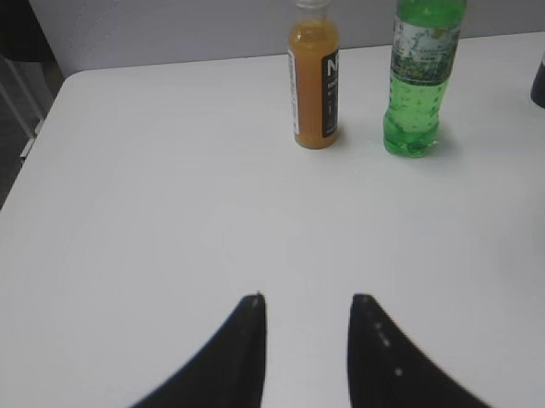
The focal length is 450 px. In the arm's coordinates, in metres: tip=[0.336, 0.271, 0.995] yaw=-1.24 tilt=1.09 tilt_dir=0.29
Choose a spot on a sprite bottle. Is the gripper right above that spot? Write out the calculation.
Sprite bottle: at (426, 23)
Going straight down, the gripper lands: below the picture
Error right in the picture ~ 0.105 m
Error up in the picture ~ 0.309 m
Picture right, in the arm's axes = (cos(yaw), sin(yaw)) = (cos(-1.24), sin(-1.24)) = (0.325, -0.946)
Picture up, in the arm's axes = (-sin(yaw), cos(yaw)) = (0.946, 0.325)
Move = error right * picture right + error up * picture up = 0.105 * (0.325, -0.946) + 0.309 * (0.946, 0.325) = (0.326, 0.001) m
New position = tip + move = (0.336, 0.271) + (0.326, 0.001) = (0.662, 0.272) m
Distance to move = sqrt(0.326**2 + 0.001**2) = 0.326 m
Lined up (within 0.02 m)? 0.326 >= 0.02, so no
